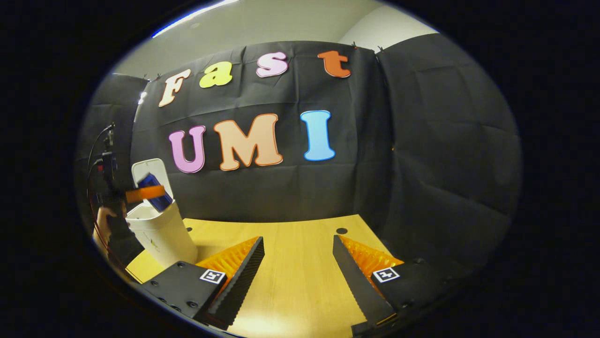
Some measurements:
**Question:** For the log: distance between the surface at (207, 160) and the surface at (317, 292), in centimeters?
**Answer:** 83.8

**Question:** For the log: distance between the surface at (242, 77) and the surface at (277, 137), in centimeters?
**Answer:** 46.8

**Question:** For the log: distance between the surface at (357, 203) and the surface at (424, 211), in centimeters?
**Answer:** 39.8

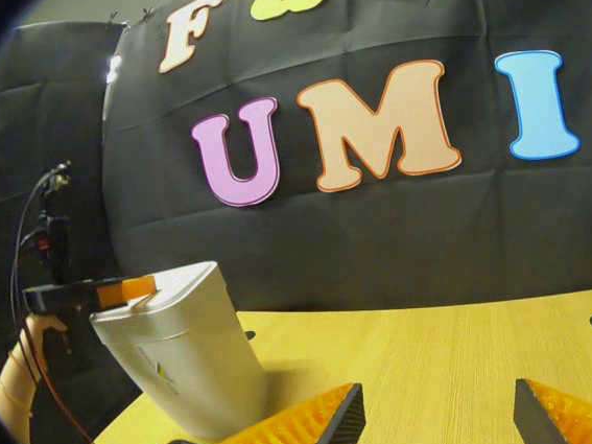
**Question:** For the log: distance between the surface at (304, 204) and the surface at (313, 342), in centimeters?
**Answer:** 36.7

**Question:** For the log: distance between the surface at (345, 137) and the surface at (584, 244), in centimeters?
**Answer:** 61.1

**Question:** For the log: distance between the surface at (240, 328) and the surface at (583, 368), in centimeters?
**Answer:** 57.0

